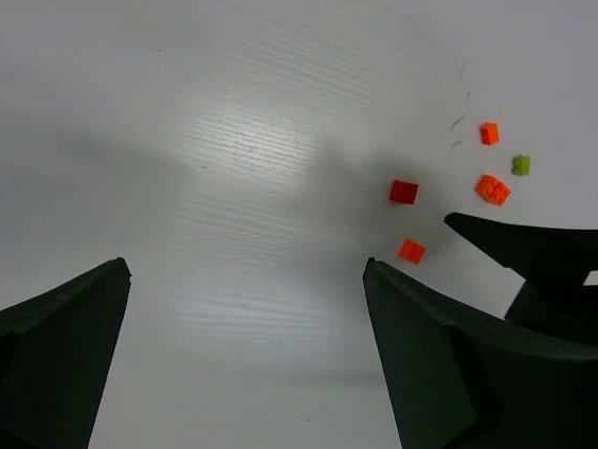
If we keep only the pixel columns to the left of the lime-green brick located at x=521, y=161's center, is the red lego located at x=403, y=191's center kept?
Yes.
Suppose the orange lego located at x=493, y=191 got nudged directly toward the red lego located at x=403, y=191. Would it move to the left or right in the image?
Left.
